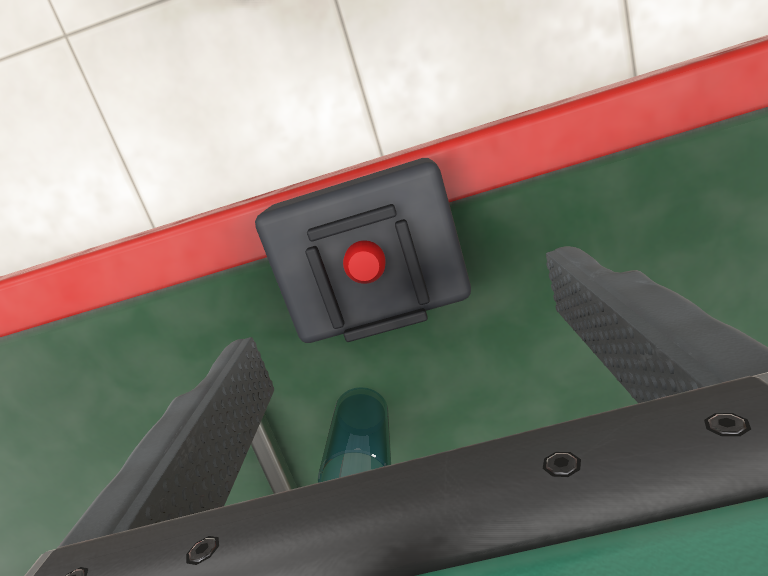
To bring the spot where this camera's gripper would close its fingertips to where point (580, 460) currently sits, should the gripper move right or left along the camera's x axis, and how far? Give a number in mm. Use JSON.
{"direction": "right", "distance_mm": 18}

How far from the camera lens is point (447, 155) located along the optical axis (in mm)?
372

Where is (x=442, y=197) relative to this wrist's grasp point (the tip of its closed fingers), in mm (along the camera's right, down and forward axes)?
(31, -73, 139)

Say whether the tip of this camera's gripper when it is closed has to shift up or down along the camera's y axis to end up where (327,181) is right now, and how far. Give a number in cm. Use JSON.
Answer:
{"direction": "up", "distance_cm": 9.5}

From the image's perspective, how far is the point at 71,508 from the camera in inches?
18.53

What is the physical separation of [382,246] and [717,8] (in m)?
1.19

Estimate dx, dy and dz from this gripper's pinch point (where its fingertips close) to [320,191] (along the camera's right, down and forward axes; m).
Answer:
(-0.052, -0.081, 0.165)

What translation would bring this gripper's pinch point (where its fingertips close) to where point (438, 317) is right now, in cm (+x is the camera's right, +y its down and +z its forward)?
(3.7, 1.0, 21.9)

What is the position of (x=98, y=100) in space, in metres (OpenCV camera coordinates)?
(-0.662, -0.435, 1.153)

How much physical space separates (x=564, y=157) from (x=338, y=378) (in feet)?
0.83

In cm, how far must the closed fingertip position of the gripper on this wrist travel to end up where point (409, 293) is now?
16.0

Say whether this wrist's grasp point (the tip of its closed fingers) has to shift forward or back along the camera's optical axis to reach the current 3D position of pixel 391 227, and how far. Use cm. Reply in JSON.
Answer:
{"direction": "forward", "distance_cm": 14.5}

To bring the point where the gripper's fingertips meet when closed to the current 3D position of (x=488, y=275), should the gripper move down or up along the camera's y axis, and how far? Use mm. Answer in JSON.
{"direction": "up", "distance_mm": 23}

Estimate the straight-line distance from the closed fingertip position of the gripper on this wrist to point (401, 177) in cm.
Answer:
15.9

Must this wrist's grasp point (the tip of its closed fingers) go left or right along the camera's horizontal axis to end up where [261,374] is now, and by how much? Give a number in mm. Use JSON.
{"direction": "left", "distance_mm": 52}

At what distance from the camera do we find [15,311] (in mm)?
417

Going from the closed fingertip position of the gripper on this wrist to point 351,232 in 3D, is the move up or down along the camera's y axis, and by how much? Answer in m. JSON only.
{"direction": "up", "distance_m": 0.050}

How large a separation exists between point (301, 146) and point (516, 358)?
0.92 metres

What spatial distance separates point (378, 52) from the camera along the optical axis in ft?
3.66

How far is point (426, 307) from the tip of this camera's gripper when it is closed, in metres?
0.17
